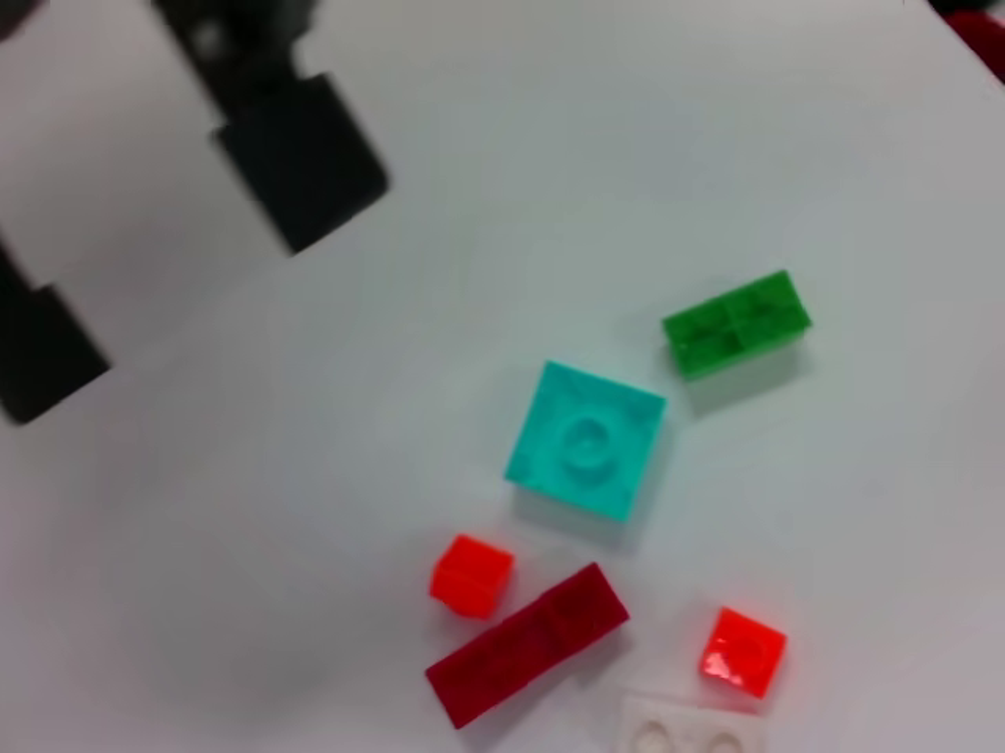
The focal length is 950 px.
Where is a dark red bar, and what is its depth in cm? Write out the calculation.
Position in the image: (581, 611)
Edge pixels: (440, 700), (611, 590)
Apparent span = sqrt((611 - 440)^2 + (700 - 590)^2) = 203 px
Actual span: about 4.8 cm
Depth = focal length * actual span / apparent span = 950 * 4.8 / 203 = 22.5 cm
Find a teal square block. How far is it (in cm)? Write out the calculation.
Position in the image: (584, 446)
Edge pixels: (565, 501), (606, 380)
Apparent span = sqrt((606 - 565)^2 + (501 - 380)^2) = 128 px
Actual span: about 3.1 cm
Depth = focal length * actual span / apparent span = 950 * 3.1 / 128 = 23.0 cm
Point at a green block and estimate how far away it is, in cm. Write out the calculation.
Position in the image: (759, 317)
Edge pixels: (672, 352), (800, 300)
Apparent span = sqrt((800 - 672)^2 + (352 - 300)^2) = 138 px
Actual span: about 3.2 cm
Depth = focal length * actual span / apparent span = 950 * 3.2 / 138 = 22.0 cm
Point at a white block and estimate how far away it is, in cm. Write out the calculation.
Position in the image: (657, 725)
Edge pixels: (622, 723), (762, 723)
Apparent span = 762 - 622 = 140 px
Actual span: about 3.2 cm
Depth = focal length * actual span / apparent span = 950 * 3.2 / 140 = 21.7 cm
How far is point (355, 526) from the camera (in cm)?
24.9
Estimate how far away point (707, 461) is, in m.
0.237
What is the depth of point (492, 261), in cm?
25.5
